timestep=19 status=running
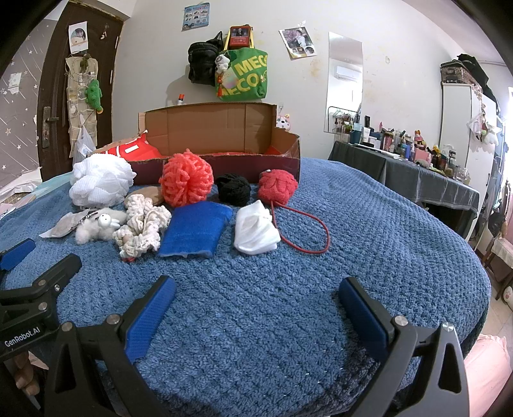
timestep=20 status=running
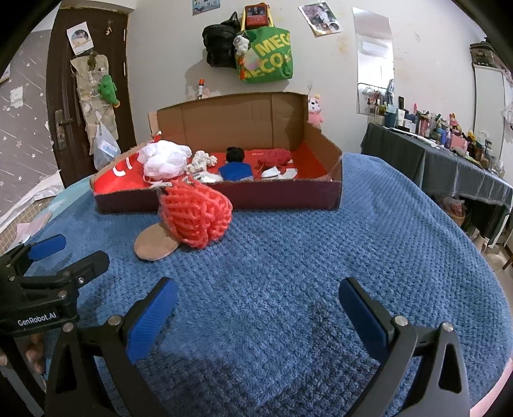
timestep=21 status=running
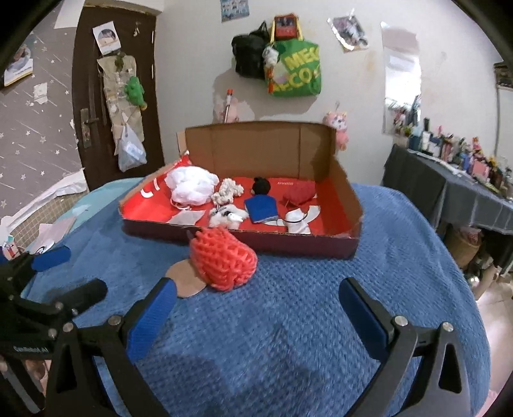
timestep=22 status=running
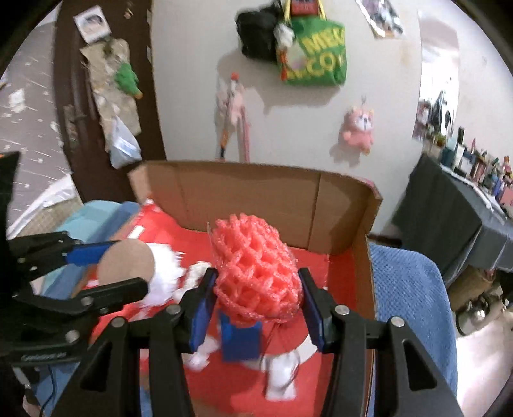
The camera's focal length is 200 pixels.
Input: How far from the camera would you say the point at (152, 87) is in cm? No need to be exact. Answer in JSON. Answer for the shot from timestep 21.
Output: {"estimate_cm": 117}
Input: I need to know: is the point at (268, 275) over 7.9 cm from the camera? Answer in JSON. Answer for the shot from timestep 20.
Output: {"estimate": true}
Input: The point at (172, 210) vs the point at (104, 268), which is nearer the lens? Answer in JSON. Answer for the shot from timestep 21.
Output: {"estimate": "point at (104, 268)"}
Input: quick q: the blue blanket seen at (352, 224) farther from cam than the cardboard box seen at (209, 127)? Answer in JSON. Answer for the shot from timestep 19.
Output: {"estimate": false}
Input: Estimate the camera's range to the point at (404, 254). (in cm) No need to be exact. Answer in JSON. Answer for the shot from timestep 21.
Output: {"estimate_cm": 23}
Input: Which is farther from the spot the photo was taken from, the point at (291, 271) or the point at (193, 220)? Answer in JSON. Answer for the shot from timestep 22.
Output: {"estimate": "point at (193, 220)"}
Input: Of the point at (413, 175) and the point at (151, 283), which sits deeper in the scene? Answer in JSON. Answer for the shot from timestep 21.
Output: {"estimate": "point at (413, 175)"}
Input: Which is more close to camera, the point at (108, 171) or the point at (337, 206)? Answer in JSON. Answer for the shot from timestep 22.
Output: {"estimate": "point at (337, 206)"}
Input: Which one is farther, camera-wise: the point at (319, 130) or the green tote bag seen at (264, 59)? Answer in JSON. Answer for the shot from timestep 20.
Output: {"estimate": "green tote bag seen at (264, 59)"}
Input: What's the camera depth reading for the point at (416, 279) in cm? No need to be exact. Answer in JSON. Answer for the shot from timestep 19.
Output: {"estimate_cm": 11}
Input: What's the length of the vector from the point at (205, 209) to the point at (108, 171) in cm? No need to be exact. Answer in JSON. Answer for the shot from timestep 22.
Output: {"estimate_cm": 112}
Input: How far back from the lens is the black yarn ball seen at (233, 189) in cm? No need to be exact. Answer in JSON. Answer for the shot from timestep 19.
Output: {"estimate_cm": 20}
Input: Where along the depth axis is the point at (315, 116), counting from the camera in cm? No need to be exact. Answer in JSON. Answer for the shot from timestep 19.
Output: {"estimate_cm": 123}
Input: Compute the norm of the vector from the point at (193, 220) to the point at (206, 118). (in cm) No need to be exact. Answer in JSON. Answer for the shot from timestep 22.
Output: {"estimate_cm": 110}
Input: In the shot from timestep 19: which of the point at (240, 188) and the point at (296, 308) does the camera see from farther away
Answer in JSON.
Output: {"estimate": "point at (240, 188)"}
